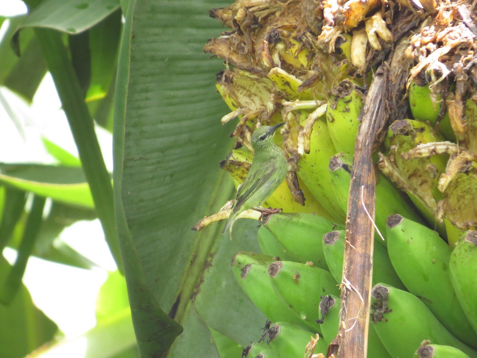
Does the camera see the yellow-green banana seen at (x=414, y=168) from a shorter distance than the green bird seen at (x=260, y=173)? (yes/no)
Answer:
yes
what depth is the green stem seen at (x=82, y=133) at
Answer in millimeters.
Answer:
~818 mm
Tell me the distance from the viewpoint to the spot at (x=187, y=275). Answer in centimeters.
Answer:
~75.8 cm
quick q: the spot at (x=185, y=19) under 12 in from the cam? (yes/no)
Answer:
no
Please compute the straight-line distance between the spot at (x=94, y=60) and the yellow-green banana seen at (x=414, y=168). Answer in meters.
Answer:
~0.482 m
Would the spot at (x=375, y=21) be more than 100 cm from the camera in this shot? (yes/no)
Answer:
no
